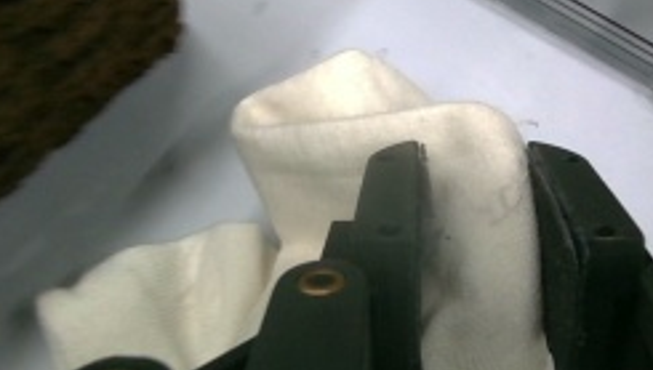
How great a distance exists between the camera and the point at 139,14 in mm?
144

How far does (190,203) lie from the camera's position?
150mm

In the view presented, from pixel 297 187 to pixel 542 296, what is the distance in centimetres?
5.3

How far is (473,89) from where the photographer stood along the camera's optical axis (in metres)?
0.162

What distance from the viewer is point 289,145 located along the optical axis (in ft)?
0.378

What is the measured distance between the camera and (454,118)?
10.2 cm

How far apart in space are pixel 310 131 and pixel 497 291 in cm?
4.6

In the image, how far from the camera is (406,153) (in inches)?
3.86

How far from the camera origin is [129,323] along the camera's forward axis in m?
0.108

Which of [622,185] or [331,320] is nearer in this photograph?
[331,320]

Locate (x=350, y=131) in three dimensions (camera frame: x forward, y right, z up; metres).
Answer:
(0.110, 0.005, 0.010)

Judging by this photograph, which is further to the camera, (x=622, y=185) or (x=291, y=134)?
(x=622, y=185)

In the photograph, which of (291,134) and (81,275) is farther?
(81,275)

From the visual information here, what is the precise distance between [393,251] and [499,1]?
0.128m

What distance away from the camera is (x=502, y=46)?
16.8 cm

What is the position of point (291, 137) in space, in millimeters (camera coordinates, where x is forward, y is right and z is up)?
(114, -6, 9)

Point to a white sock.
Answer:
(310, 118)

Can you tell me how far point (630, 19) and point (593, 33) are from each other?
0.053ft
